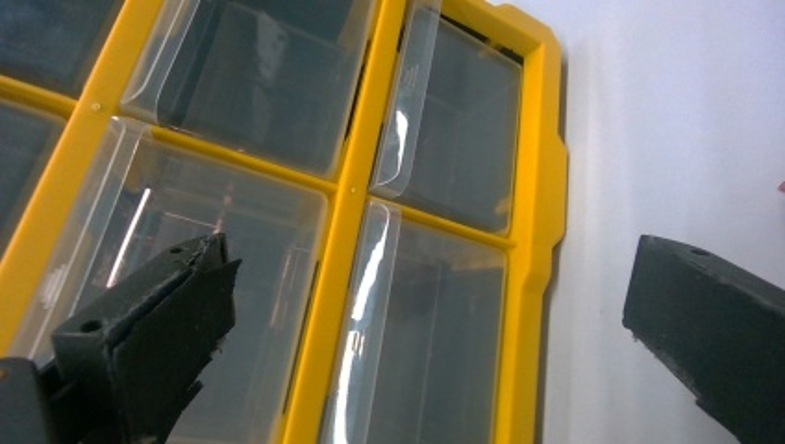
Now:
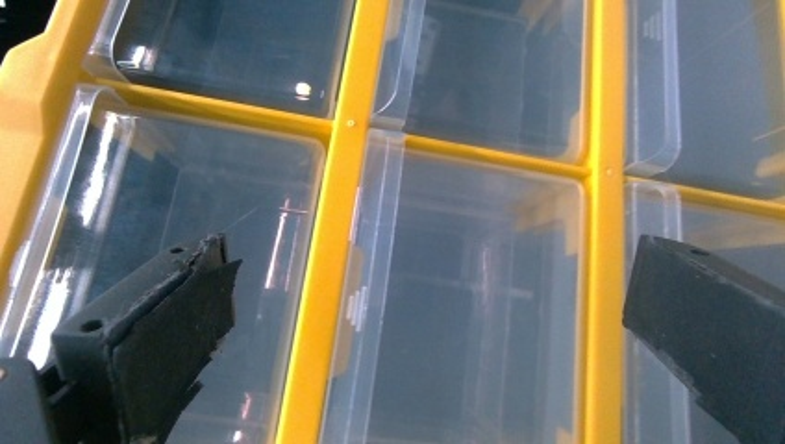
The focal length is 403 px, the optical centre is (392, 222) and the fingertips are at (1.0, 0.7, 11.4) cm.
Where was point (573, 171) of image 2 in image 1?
[321, 184]
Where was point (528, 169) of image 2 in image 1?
[279, 177]
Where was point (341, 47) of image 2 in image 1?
[105, 33]
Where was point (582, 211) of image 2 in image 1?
[323, 222]
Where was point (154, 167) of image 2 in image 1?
out of view
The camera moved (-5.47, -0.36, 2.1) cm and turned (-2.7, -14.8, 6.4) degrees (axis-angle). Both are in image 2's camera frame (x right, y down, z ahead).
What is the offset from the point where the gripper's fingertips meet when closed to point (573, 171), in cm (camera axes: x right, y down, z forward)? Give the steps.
Match in image 1: (321, 184)
Lens distortion: small
With the camera's turn undone = (321, 184) rotated by (2.7, 14.8, -6.4) degrees = (421, 168)
Disparity in x = 421 - 573 = -152 px
Pixels from centre = 421 - 392 = 29 px
Depth = (focal length * move right - pixels from centre * move ahead) / disparity = (403 * (-5.47) - 29 * 2.1) / (-152) = (-2204.41 - 60.9) / (-152) = -2265.31 / (-152) = 14.9 cm
Right of the camera = (x - centre x) * depth / focal length = (573 - 392) * 14.9 / 403 = 6.7 cm
Down from the camera = (y - centre y) * depth / focal length = (171 - 222) * 14.9 / 403 = -1.9 cm
From the fingertips = (right, down, depth) - fingertips = (6.7, -1.9, 14.9) - (1.0, 0.7, 11.4) = (5.7, -2.6, 3.5) cm
Between the fingers? no
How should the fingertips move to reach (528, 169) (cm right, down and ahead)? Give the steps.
Match in image 1: (279, 177)
Lens distortion: small
With the camera's turn undone = (279, 177) rotated by (2.7, 14.8, -6.4) degrees = (380, 166)
Disparity in x = 380 - 528 = -148 px
Pixels from centre = 380 - 392 = -12 px
Depth = (focal length * move right - pixels from centre * move ahead) / disparity = (403 * (-5.47) - (-12) * 2.1) / (-148) = (-2204.41 - (-25.2)) / (-148) = -2179.21 / (-148) = 14.7 cm
Right of the camera = (x - centre x) * depth / focal length = (528 - 392) * 14.7 / 403 = 5.0 cm
Down from the camera = (y - centre y) * depth / focal length = (169 - 222) * 14.7 / 403 = -1.9 cm
From the fingertips = (right, down, depth) - fingertips = (5.0, -1.9, 14.7) - (1.0, 0.7, 11.4) = (4.0, -2.6, 3.3) cm
Between the fingers? no
